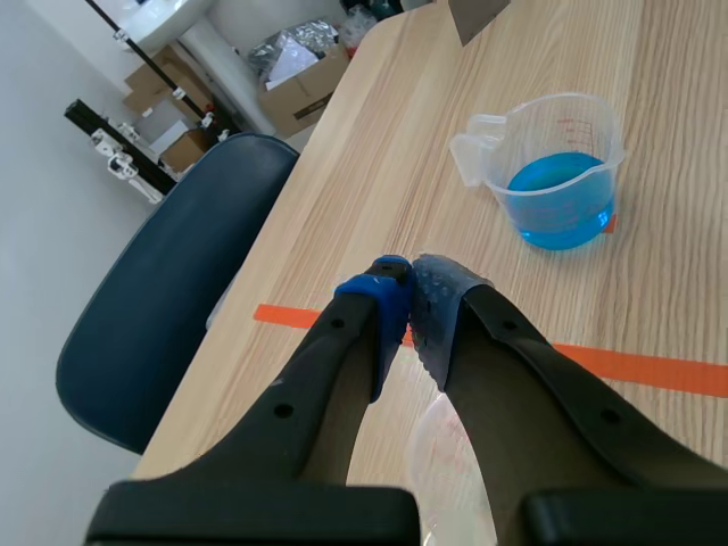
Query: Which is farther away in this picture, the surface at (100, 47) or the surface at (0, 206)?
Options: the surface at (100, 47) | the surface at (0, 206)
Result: the surface at (100, 47)
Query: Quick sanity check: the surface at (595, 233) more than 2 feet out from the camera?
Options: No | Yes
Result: No
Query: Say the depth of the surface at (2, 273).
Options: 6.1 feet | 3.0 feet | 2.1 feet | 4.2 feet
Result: 4.2 feet
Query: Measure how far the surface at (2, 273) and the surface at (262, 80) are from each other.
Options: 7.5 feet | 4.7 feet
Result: 4.7 feet
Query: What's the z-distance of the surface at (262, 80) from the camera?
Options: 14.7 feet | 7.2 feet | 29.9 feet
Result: 7.2 feet
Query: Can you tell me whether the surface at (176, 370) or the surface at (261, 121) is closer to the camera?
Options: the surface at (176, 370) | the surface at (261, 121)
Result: the surface at (176, 370)
